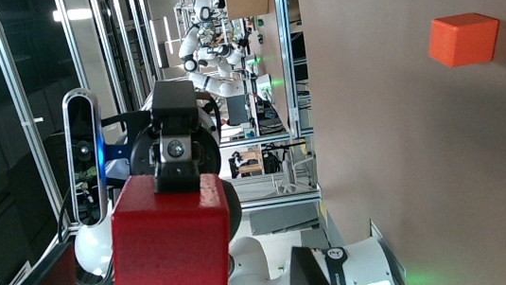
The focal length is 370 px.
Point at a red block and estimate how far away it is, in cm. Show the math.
Location: (170, 237)
Edge pixels: (112, 247), (228, 242)
Span in pixels = √((228 − 112)² + (247 − 242)²) = 116 px
Physical span ≈ 5.8 cm
Distance from the camera = focal length × physical span / span in pixels = 370 × 5.8 / 116 = 18.5 cm
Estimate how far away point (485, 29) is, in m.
0.409
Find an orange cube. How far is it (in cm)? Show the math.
Location: (462, 38)
Edge pixels: (464, 14), (464, 64)
Span in pixels = 64 − 14 = 50 px
Physical span ≈ 6.0 cm
Distance from the camera = focal length × physical span / span in pixels = 370 × 6.0 / 50 = 44.4 cm
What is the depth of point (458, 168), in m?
0.530
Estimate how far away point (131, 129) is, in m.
0.351
